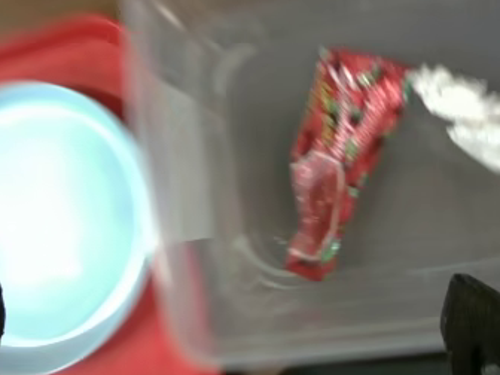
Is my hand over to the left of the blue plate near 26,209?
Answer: no
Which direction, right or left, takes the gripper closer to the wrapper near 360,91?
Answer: right
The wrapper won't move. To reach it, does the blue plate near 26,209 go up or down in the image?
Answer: up
